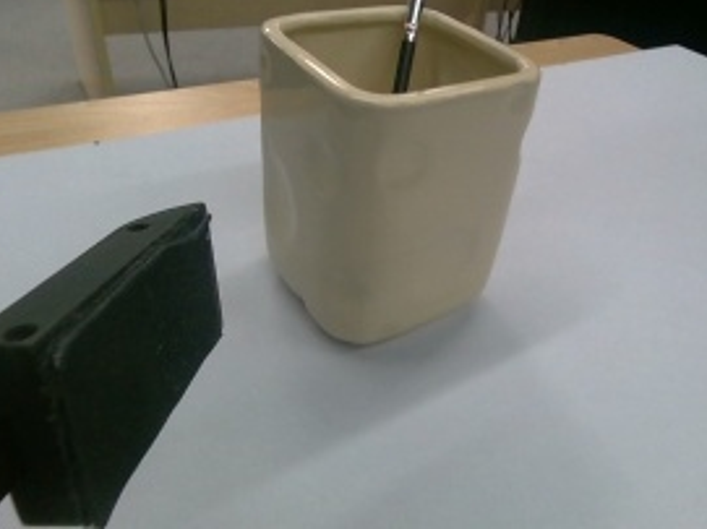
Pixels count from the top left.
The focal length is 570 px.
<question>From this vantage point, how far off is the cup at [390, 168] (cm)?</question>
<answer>17 cm</answer>
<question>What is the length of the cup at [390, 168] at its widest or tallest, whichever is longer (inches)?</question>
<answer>5 in</answer>
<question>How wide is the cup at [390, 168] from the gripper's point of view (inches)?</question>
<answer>4 in</answer>
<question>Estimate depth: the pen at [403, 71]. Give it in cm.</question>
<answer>22 cm</answer>
